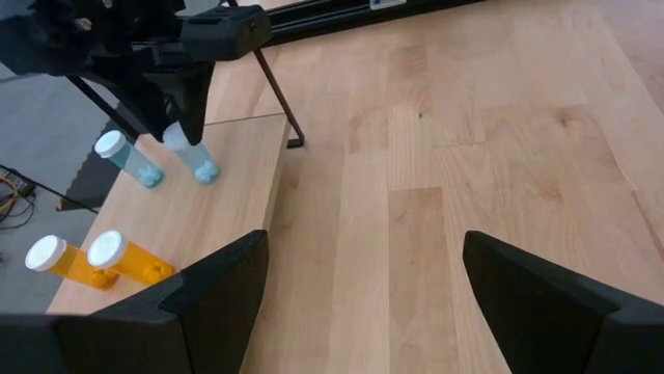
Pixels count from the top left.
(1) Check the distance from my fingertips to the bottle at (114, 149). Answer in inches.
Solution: 11.3 in away.
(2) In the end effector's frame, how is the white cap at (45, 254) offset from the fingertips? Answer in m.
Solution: The gripper should go 0.221 m left, 0.071 m down and 0.114 m forward.
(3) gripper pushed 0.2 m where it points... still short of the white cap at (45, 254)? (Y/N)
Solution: N
